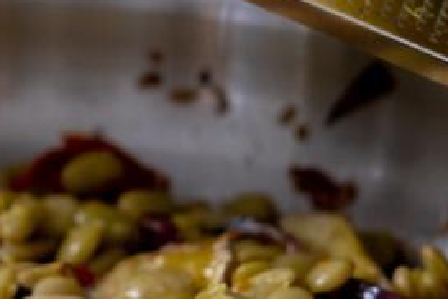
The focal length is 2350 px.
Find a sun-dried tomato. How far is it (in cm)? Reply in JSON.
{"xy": [82, 145], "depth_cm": 57.4}
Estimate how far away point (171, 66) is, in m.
0.59
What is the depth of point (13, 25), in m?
0.59
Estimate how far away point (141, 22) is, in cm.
58.7
